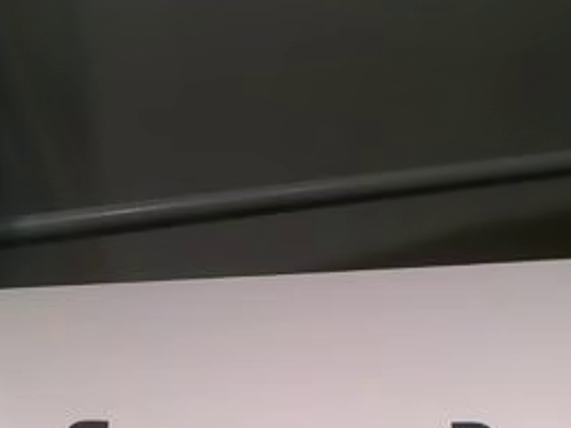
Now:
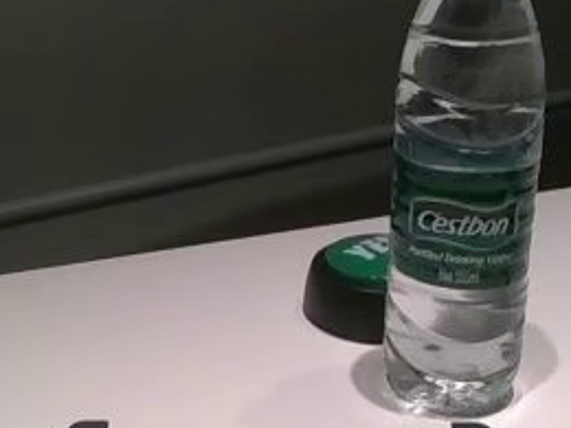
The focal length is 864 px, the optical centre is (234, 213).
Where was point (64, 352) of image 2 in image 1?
[299, 390]
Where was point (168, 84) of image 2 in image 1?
[402, 77]
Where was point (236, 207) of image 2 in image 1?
[463, 222]
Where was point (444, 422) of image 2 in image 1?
out of view
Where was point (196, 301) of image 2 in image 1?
[465, 341]
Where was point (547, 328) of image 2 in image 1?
out of view
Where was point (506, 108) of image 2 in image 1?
out of view
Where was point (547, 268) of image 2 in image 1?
out of view
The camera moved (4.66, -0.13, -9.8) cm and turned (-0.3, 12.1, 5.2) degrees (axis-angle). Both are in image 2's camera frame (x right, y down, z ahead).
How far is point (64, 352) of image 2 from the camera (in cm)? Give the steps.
Same point in image 1: (299, 390)
Lens distortion: small
Without the rotation = (299, 390) rotated by (0.3, -12.1, -5.2) degrees = (132, 388)
Shift in x = 132 - 64 = 68 px
Pixels from centre = 132 - 234 = -102 px
Depth = (focal length · move right - pixels from centre · move ahead) / shift = (864 · 4.66 - (-102) · (-9.8)) / 68 = (4026.24 - 999.6) / 68 = 3026.64 / 68 = 44.5 cm
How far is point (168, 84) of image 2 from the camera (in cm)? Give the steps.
Same point in image 1: (402, 77)
Lens distortion: small
Without the rotation = (402, 77) rotated by (0.3, -12.1, -5.2) degrees = (205, 68)
Shift in x = 205 - 168 = 37 px
Pixels from centre = 205 - 234 = -29 px
Depth = (focal length · move right - pixels from centre · move ahead) / shift = (864 · 4.66 - (-29) · (-9.8)) / 37 = (4026.24 - 284.2) / 37 = 3742.04 / 37 = 101.1 cm
